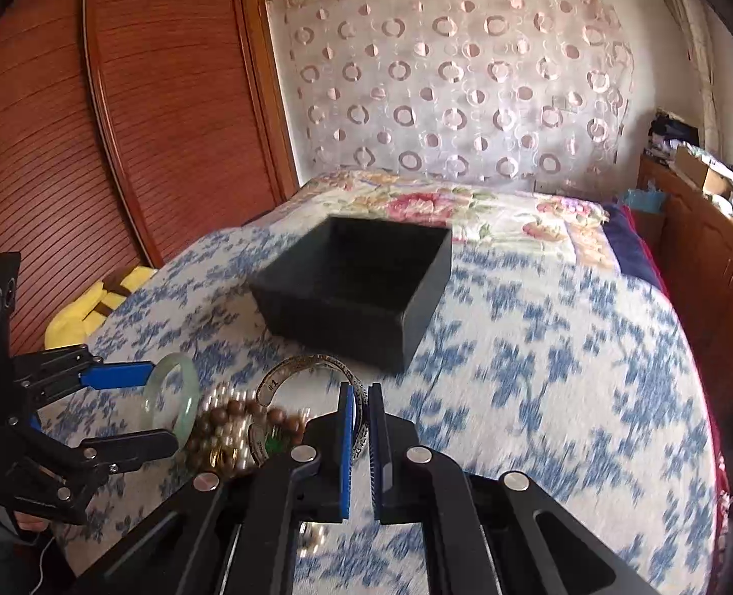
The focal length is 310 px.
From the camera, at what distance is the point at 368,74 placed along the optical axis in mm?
1673

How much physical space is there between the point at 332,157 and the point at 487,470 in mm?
2332

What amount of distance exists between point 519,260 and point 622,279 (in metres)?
0.133

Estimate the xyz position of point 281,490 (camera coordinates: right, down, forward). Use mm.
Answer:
(-20, 45, 62)

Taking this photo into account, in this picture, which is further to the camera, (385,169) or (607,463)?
(385,169)

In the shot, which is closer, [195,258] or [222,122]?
[195,258]

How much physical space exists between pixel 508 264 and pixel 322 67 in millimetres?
2161

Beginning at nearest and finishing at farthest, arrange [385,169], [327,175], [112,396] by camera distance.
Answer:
[112,396] < [327,175] < [385,169]

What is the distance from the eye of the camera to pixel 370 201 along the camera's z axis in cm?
124.8

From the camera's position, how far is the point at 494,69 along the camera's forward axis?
54.57 inches

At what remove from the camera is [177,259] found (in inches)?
17.07

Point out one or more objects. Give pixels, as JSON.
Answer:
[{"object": "dark silver cuff bracelet", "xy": [304, 363]}, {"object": "wooden sliding door", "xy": [84, 152]}]

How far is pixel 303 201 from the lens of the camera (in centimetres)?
121.6

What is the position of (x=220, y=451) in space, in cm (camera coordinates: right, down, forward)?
(-8.9, 9.3, 15.8)

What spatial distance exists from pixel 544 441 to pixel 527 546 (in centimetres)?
14.5

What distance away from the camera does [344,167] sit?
218.0cm

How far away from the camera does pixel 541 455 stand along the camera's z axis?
0.151 m

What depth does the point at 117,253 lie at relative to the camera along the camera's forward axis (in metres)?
0.725
